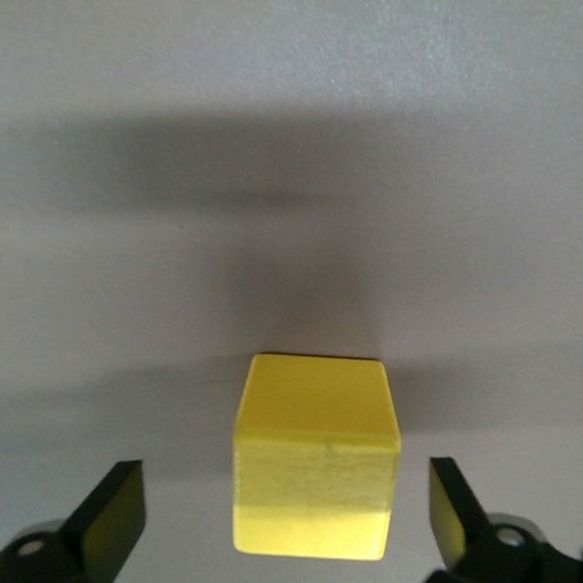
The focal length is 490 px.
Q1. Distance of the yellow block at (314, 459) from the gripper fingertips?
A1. It measures 2.9 cm.

